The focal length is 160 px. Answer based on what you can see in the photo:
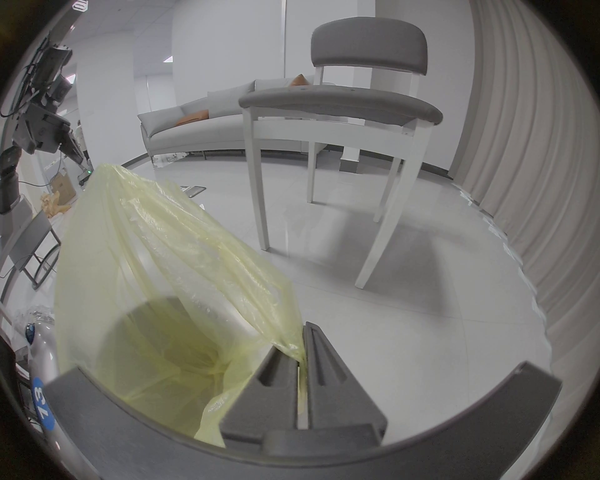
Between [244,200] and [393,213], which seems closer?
[393,213]

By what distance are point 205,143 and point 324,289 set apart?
1697 millimetres

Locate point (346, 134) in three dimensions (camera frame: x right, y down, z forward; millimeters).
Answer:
(78, -175, 232)

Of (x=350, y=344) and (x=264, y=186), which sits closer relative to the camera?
(x=350, y=344)

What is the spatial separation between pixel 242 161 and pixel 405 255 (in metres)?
1.47

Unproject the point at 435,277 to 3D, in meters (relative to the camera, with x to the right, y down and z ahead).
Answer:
(0.474, 0.131, 0.447)

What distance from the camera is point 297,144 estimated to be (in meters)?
1.11

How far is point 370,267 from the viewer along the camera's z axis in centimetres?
37.5

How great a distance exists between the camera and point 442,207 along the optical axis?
0.83 m

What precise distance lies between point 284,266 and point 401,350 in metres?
0.40

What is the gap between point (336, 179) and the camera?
3.389 ft

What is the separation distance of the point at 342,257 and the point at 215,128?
5.011 ft

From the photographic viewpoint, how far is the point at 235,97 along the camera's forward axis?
133.9cm

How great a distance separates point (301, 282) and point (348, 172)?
1.02 metres

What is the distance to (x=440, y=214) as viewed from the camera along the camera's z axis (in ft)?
2.53

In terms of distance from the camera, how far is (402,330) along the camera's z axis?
33.7 cm

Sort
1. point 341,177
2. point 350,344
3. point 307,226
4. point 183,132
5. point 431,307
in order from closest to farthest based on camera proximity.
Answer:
1. point 350,344
2. point 431,307
3. point 307,226
4. point 341,177
5. point 183,132

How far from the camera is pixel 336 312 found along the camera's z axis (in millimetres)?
385

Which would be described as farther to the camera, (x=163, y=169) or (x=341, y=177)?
(x=163, y=169)

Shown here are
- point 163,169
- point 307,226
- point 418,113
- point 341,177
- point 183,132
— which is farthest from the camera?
point 163,169

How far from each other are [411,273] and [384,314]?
195 millimetres

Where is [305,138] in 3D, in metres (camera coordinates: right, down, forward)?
(0.011, -0.188, 0.268)

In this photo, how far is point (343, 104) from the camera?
190 millimetres
